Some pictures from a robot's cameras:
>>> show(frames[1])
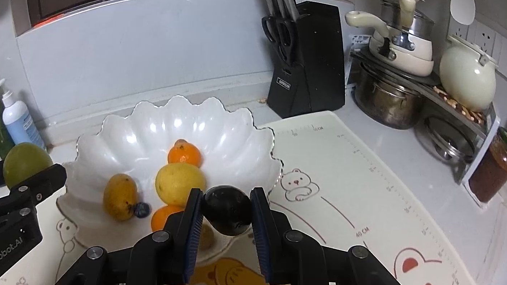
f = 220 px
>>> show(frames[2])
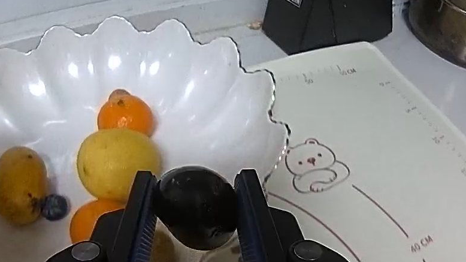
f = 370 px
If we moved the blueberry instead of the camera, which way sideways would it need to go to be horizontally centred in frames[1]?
right
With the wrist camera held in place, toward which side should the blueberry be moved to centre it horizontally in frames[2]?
right
